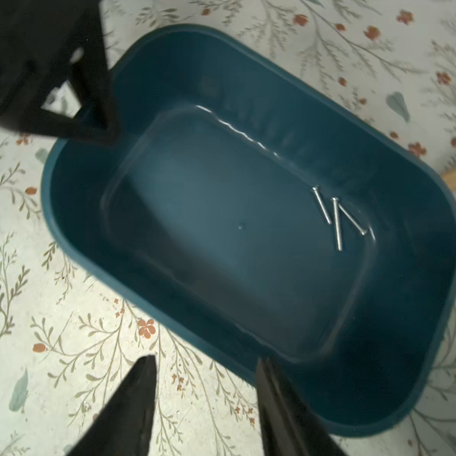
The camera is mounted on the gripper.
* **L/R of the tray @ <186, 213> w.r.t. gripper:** left
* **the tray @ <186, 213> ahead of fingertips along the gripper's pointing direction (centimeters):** 13.9
